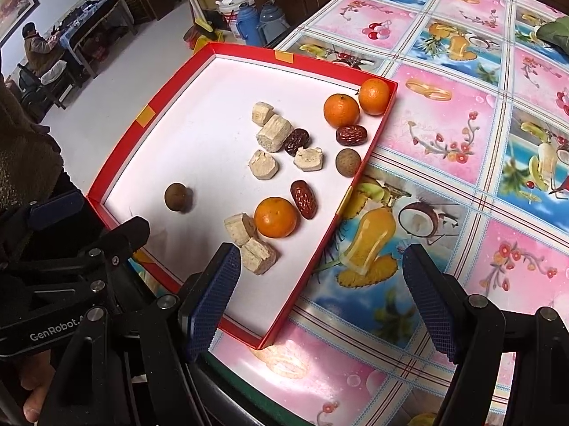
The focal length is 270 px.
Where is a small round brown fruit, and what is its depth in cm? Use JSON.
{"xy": [348, 160], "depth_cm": 22.1}
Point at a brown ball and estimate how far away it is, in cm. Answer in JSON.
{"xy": [177, 201], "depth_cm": 22.0}
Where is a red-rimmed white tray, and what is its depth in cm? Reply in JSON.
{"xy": [194, 136], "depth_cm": 27.6}
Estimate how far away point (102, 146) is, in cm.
153.2
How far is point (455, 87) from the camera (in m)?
0.27
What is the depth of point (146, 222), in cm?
14.1
